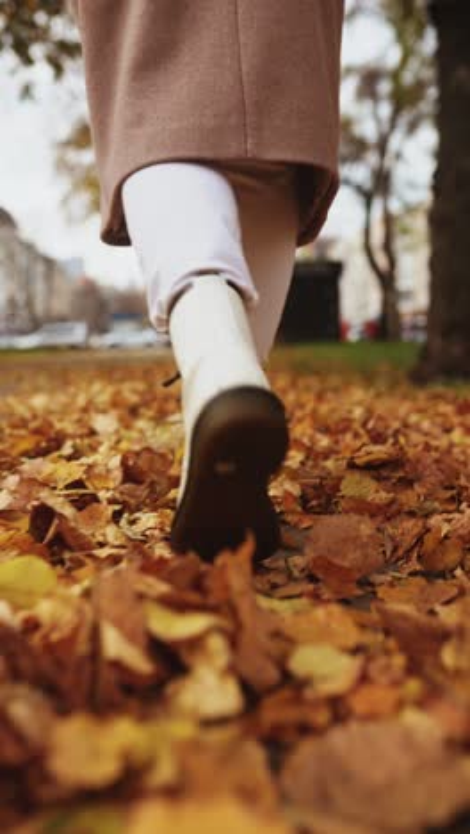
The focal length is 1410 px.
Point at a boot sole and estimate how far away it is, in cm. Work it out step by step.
Position in the image: (232, 474)
Opposite edges: (210, 558), (253, 387)
Apparent size = sqrt((253 - 210)**2 + (558 - 387)**2) = 176 px
Real size ~ 17.4 cm
Depth = focal length * real size / apparent size = 1410 * 17.4 / 176 = 139.4 cm
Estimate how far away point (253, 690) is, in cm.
121.2
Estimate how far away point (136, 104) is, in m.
1.573
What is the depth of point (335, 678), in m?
1.193
